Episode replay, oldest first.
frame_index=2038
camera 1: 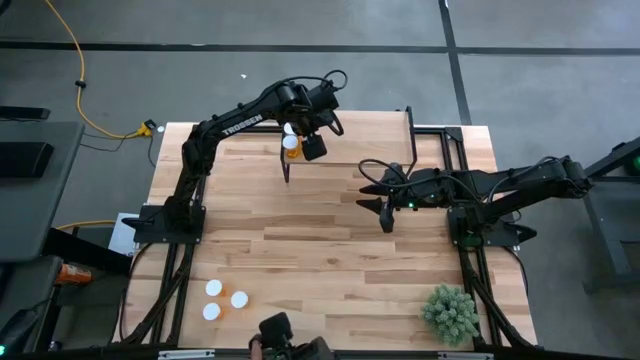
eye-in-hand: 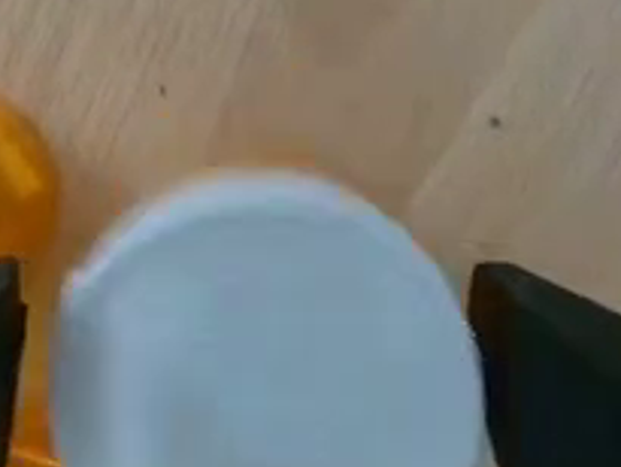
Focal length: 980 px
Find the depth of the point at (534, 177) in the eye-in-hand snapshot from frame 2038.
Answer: 16.5 cm
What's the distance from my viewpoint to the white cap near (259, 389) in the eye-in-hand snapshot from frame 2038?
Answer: 9.3 cm
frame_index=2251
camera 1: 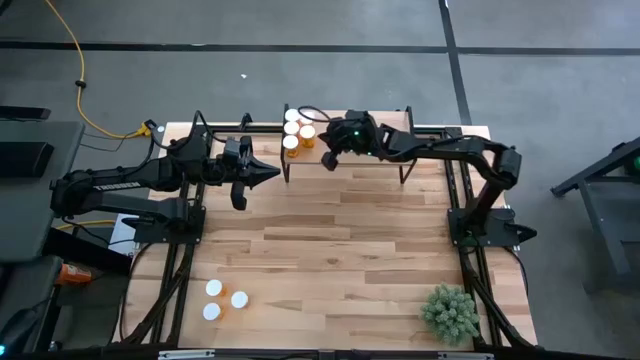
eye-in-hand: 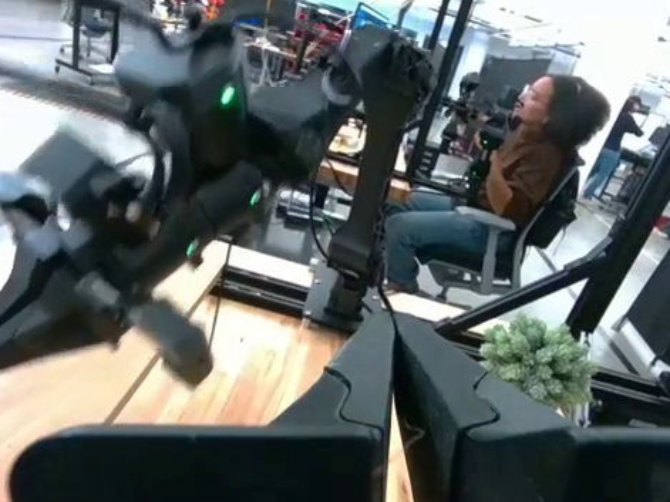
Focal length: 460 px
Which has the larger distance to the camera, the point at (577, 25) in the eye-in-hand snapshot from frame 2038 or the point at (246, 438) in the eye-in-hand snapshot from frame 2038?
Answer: the point at (577, 25) in the eye-in-hand snapshot from frame 2038
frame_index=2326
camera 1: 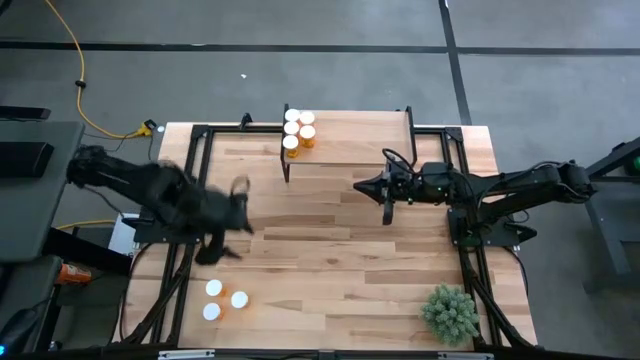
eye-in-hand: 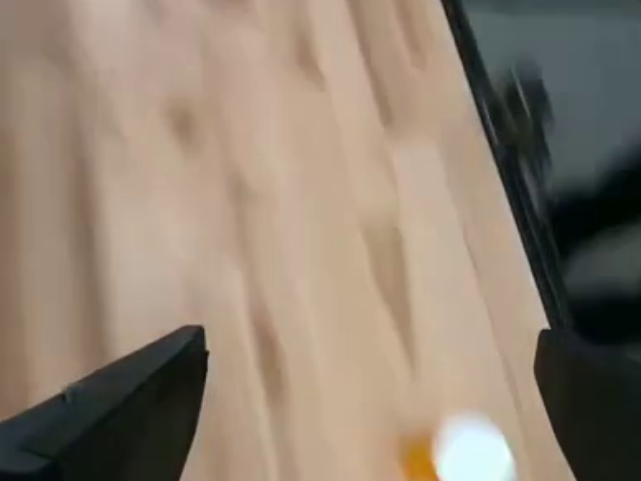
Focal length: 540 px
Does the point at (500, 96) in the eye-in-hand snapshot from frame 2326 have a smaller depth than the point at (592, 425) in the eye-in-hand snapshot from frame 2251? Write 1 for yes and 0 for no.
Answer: 1
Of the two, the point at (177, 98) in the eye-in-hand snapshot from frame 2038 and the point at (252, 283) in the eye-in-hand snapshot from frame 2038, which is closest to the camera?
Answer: the point at (252, 283) in the eye-in-hand snapshot from frame 2038
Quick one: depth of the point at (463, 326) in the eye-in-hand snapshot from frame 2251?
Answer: 71.1 cm
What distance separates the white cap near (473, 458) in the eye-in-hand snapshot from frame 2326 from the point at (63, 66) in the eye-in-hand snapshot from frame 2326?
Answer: 38.5 cm
